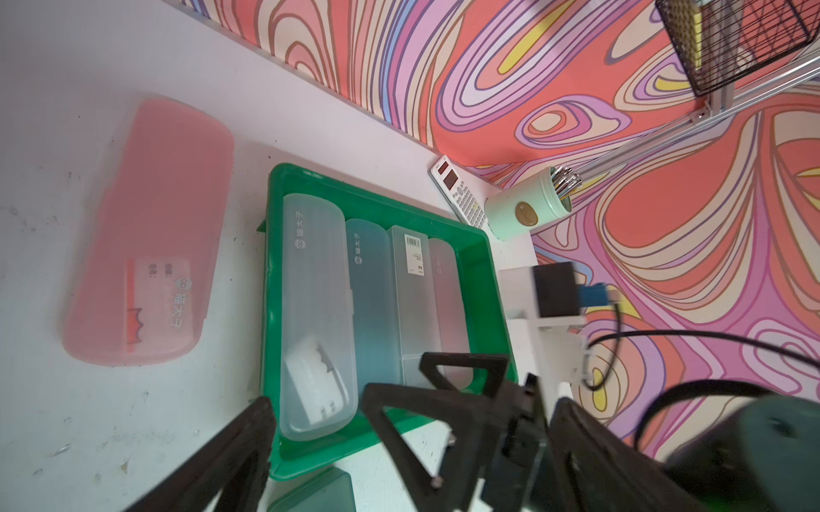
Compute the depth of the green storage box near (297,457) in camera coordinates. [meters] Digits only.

0.214

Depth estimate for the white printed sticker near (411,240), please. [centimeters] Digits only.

41.9

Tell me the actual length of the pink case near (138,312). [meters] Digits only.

0.218

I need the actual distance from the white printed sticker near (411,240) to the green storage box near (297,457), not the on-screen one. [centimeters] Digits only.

27.3

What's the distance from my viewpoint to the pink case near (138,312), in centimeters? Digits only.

20.6

